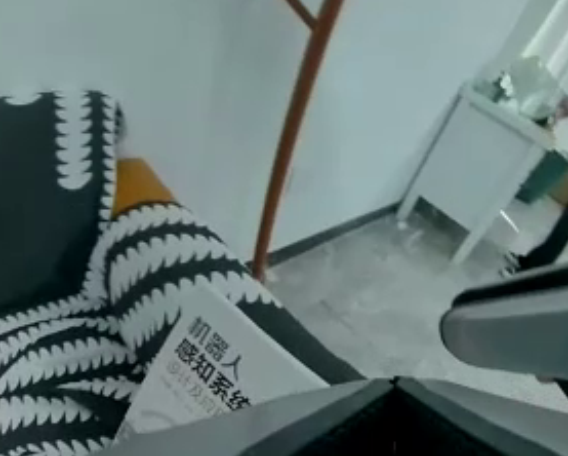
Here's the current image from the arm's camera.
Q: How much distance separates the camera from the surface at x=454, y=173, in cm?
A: 139.0
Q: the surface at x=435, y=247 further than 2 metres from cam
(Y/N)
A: N
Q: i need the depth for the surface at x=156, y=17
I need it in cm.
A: 43.3
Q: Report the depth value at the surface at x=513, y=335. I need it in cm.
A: 8.6
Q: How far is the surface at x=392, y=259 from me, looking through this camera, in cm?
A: 139.5
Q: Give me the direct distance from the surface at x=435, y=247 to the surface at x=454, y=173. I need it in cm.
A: 43.2
